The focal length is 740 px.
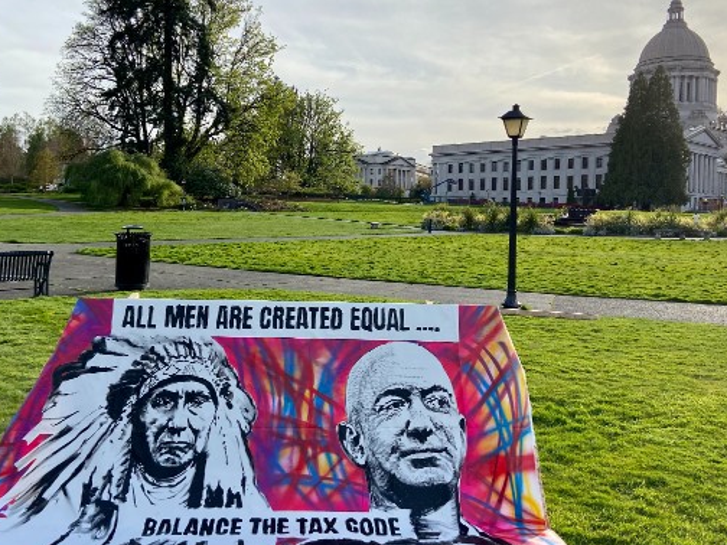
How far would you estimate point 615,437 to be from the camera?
18.9 feet

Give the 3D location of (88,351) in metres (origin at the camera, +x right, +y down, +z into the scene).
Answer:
(-1.50, 0.43, 3.97)

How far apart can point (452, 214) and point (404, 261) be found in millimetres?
19525

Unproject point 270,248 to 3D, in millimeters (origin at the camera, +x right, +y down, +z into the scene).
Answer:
(-2884, -736, 22711)

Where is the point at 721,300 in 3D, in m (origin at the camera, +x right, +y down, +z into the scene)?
(6.84, 0.54, 14.25)

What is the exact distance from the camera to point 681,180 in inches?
2647

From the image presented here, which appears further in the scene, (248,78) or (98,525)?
(248,78)

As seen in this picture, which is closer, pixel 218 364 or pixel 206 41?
pixel 218 364

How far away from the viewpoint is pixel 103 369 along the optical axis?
392cm

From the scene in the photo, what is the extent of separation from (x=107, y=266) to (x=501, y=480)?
50.0 ft

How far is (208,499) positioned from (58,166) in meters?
81.4

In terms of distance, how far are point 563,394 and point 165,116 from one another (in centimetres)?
4966

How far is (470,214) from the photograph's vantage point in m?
36.8

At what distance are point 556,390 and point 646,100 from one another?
66570mm

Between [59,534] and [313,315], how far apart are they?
1706 millimetres

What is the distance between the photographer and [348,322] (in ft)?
13.7

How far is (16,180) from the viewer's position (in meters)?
78.4

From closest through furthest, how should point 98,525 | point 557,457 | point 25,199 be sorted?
point 98,525, point 557,457, point 25,199

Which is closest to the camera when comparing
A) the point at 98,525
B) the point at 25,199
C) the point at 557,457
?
the point at 98,525

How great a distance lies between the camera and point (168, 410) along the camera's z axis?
12.6 ft

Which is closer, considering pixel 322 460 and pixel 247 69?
pixel 322 460

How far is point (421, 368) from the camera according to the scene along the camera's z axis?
4.11 m

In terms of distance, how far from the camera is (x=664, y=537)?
403 centimetres
